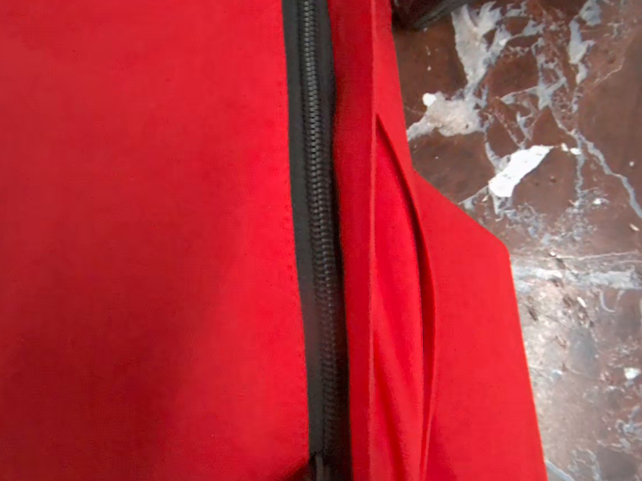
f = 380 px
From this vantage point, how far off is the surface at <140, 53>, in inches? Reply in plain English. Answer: Measured from the camera, the surface at <140, 53> is 4.8 in away.
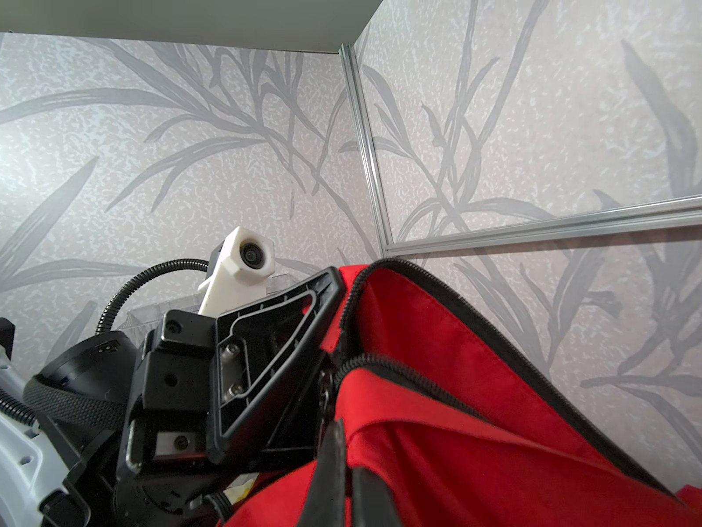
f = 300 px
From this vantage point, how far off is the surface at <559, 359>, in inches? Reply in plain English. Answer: Measured from the camera, the surface at <559, 359> is 21.1 in away.
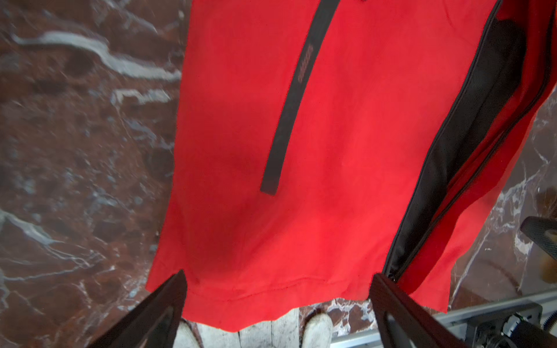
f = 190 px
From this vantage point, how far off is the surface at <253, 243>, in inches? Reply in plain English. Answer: Measured from the camera, the surface at <253, 243> is 5.4 in away.
